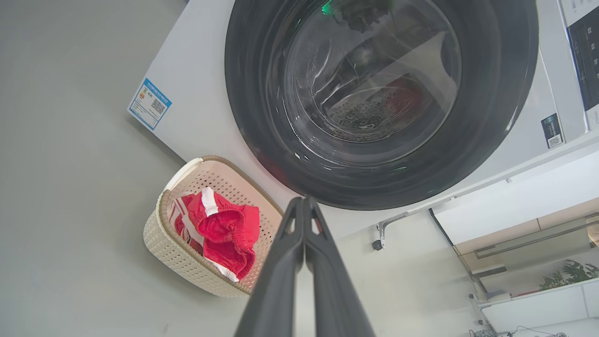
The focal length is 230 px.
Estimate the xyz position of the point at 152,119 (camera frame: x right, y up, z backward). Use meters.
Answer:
(-0.301, 0.091, -0.473)

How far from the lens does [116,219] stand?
0.389m

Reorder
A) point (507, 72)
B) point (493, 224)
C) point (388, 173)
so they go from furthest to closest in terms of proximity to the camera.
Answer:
1. point (493, 224)
2. point (388, 173)
3. point (507, 72)

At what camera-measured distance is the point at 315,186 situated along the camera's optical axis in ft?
1.457

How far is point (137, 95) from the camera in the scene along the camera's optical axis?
1.482 feet

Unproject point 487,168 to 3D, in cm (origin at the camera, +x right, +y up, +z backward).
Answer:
(33.0, -0.9, -39.7)

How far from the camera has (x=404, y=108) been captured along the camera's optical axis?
1.327 feet

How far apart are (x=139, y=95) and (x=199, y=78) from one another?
146mm

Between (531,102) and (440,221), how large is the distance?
10.798 feet

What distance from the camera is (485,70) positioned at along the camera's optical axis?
313mm

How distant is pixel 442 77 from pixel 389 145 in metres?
0.139

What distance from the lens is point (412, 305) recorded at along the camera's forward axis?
1.186 meters

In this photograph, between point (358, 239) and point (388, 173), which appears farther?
point (358, 239)

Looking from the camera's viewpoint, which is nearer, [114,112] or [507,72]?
[507,72]

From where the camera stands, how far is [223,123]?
0.447m

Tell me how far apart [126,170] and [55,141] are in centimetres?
11.5

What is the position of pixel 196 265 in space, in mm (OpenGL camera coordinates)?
(-144, -145, -327)

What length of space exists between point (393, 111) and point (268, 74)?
227 millimetres

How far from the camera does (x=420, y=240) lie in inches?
79.57

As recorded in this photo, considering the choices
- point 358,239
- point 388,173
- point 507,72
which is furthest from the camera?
point 358,239

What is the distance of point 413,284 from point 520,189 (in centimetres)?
229.6

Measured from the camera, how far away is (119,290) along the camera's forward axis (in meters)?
0.345

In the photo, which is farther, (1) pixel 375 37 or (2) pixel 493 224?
(2) pixel 493 224
